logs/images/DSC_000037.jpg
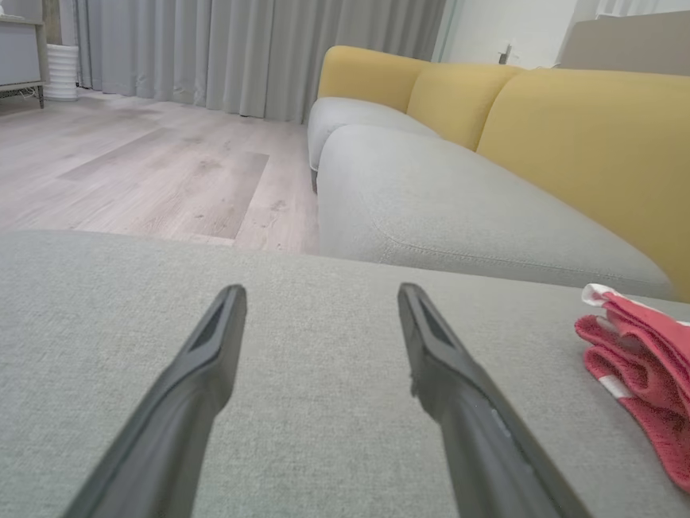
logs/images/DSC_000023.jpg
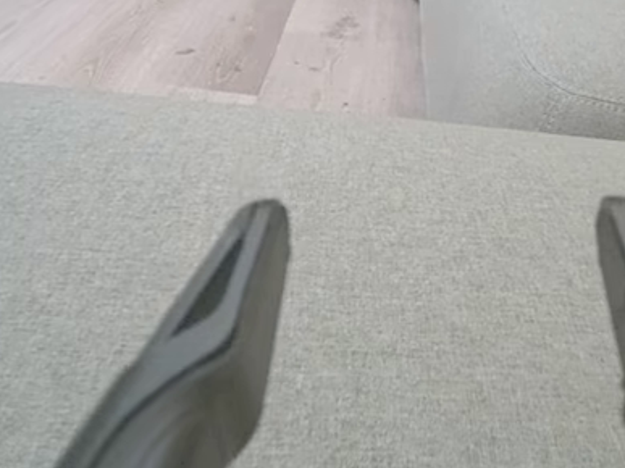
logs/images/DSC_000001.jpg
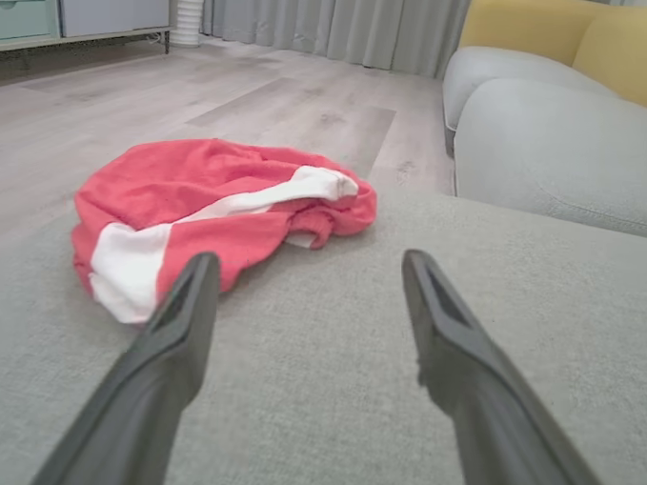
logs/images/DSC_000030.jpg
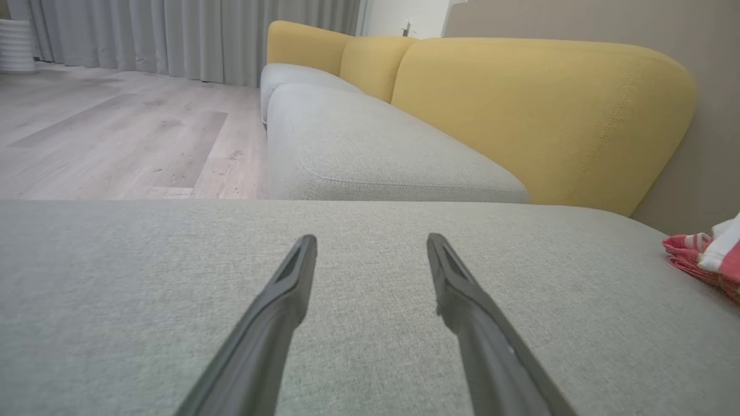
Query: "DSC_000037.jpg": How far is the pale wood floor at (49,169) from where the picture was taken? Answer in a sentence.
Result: The camera is 141.8 centimeters from the pale wood floor at (49,169).
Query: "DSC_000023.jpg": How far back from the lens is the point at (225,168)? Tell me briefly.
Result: 36.2 centimeters.
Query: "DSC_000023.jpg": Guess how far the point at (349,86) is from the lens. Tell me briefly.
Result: Around 133.5 centimeters.
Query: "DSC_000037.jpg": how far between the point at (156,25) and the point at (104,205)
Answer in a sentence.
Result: I get 260.8 centimeters.
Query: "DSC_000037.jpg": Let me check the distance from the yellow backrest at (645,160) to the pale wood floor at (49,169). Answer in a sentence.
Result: The distance is about 186.7 centimeters.
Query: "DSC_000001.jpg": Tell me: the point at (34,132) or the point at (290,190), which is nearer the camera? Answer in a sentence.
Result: Pretty sure it's the point at (290,190).
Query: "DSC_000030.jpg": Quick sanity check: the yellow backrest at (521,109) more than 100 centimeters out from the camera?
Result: no
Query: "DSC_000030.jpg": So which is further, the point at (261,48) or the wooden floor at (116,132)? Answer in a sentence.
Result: The point at (261,48) sits farther back.
